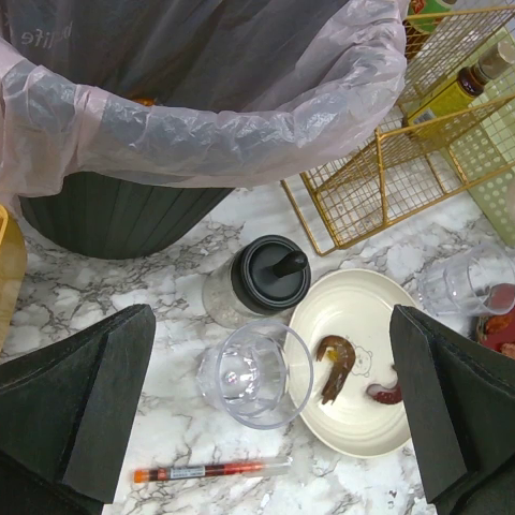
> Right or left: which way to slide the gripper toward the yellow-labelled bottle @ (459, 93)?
right
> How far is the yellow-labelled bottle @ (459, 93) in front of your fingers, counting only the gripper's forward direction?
37.0 cm
